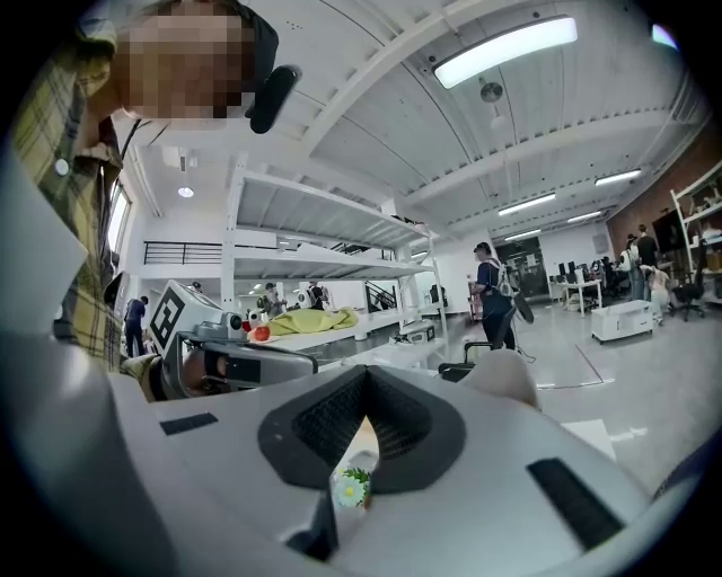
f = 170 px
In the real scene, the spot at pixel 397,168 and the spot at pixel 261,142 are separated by 6.1 ft, point to point.
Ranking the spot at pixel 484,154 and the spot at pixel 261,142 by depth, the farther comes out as the spot at pixel 484,154.
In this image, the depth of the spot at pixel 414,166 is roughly 7.3 ft.
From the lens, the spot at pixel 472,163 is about 6.6 ft away.
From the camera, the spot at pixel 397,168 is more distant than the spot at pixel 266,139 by 3.2 ft.
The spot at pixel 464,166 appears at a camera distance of 7.1 ft.
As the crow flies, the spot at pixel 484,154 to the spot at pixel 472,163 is 0.8 ft.
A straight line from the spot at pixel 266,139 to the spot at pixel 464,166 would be 9.0 ft long.
